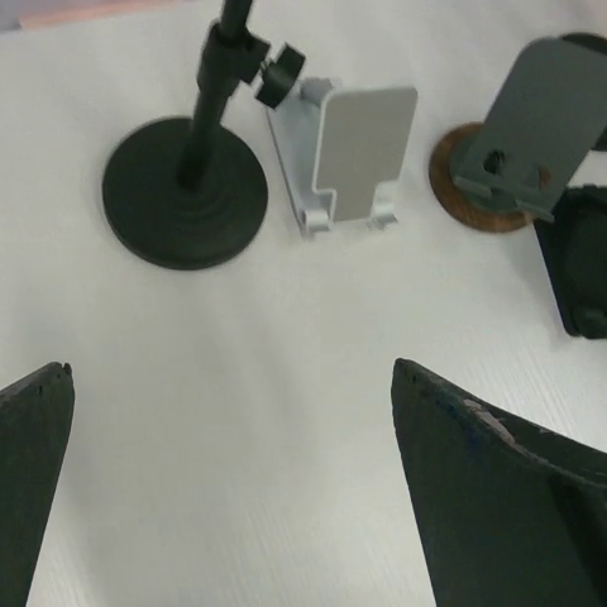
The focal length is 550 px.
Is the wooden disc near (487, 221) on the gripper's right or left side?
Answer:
right
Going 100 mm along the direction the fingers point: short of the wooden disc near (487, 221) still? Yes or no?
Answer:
Yes.
